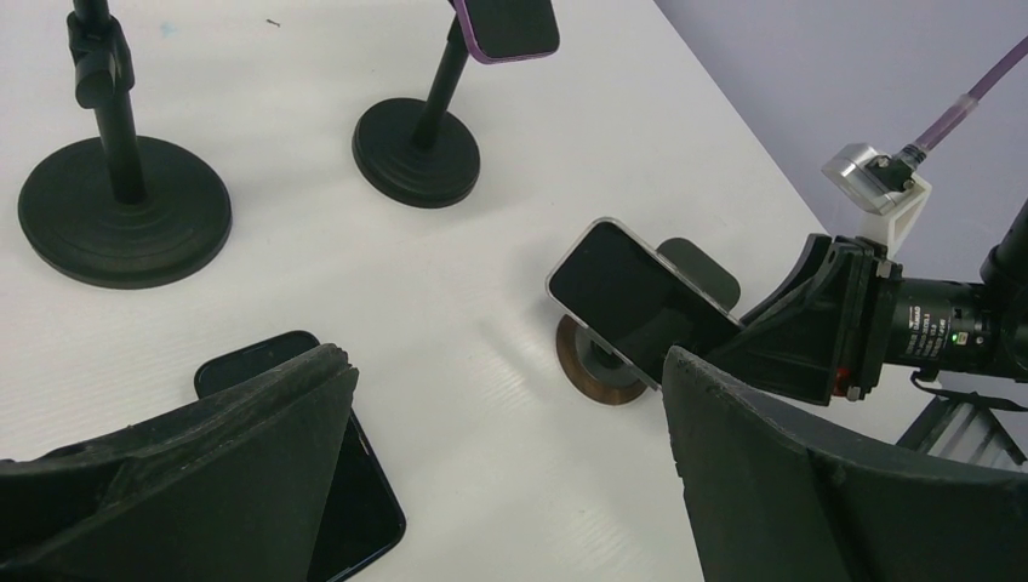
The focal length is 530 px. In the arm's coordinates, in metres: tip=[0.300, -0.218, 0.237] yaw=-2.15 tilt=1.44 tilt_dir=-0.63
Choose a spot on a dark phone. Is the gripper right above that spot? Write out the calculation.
Dark phone: at (512, 33)
Spot straight below the gripper: (374, 490)
Offset right in the picture ≈ 0.014 m
Offset up in the picture ≈ 0.220 m
Picture right, in the arm's axes = (cos(yaw), sin(yaw)) = (cos(-2.15), sin(-2.15)) = (-0.547, -0.837)
Picture up, in the arm's axes = (-sin(yaw), cos(yaw)) = (0.837, -0.547)
Move = offset right · picture right + offset up · picture up = 0.014 · (-0.547, -0.837) + 0.220 · (0.837, -0.547) = (0.176, -0.132) m
Target = tip + move = (0.300, -0.218) + (0.176, -0.132) = (0.476, -0.350) m
Distance to move = √(0.176² + (-0.132)²) = 0.220 m
Lined up (within 0.02 m)? 0.220 ≥ 0.02, so no
